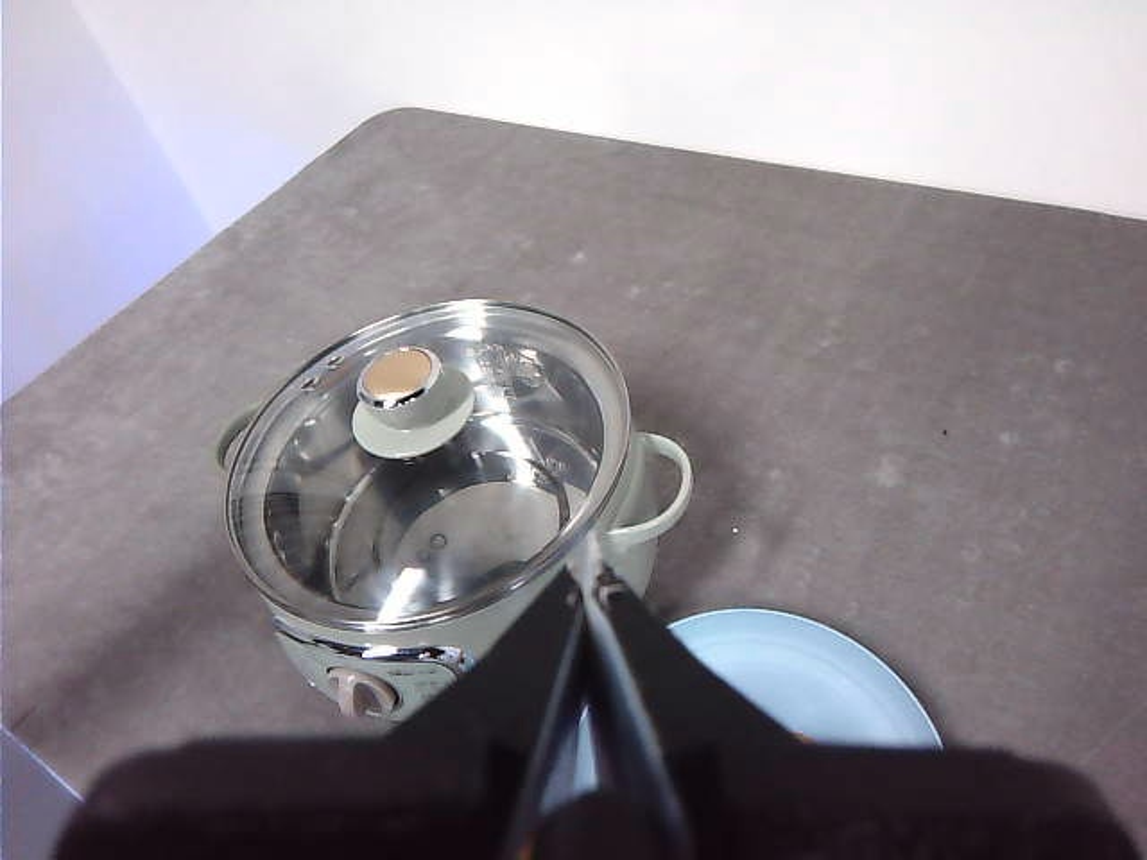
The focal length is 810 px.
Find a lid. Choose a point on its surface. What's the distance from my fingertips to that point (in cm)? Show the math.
Where the fingertips would meet: pixel (587, 583), depth ≈ 13.4 cm
Lid: pixel (413, 520), depth ≈ 58.2 cm
Ahead = object depth - fingertip depth = 58.2 - 13.4 = 44.8 cm
Right of the fingertips ≈ -12.6 cm
Down from the fingertips ≈ 4.1 cm
Straight-line distance = √(ahead² + right² + down²) = √(44.8² + (-12.6)² + 4.1²) = 46.7 cm
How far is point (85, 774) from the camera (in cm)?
51.8
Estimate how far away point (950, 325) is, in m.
0.640
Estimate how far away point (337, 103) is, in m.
1.154
